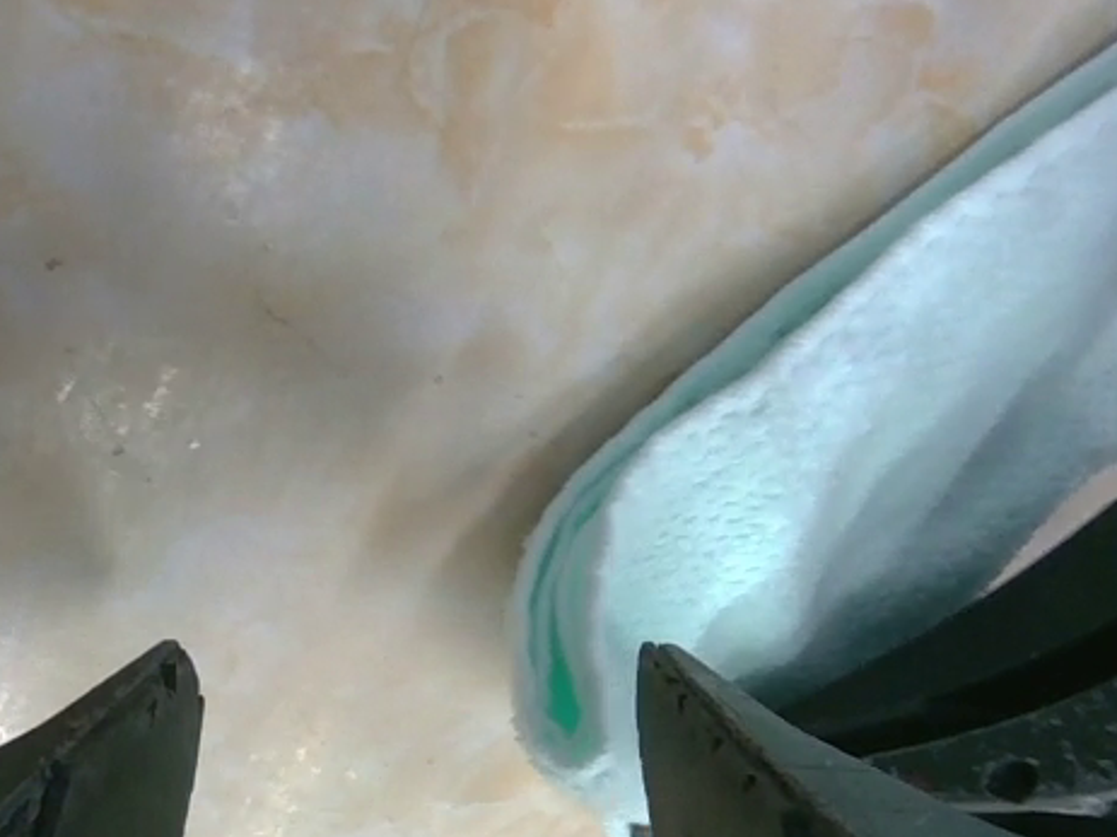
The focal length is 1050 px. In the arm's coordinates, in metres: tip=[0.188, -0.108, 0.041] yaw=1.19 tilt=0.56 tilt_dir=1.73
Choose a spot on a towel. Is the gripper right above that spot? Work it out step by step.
Towel: pixel (1041, 329)
Spot straight below the gripper: (316, 548)
Error right in the picture: about 0.161 m
Error up in the picture: about 0.014 m
Picture right, in the arm's axes = (cos(yaw), sin(yaw)) = (cos(1.19), sin(1.19)) = (0.372, 0.928)
Picture up, in the arm's axes = (-sin(yaw), cos(yaw)) = (-0.928, 0.372)
Move = error right * picture right + error up * picture up = 0.161 * (0.372, 0.928) + 0.014 * (-0.928, 0.372) = (0.047, 0.155) m
Goal = tip + move = (0.188, -0.108) + (0.047, 0.155) = (0.235, 0.047) m
Distance to move = sqrt(0.047^2 + 0.155^2) = 0.162 m
Lined up (within 0.02 m)? 0.162 >= 0.02, so no
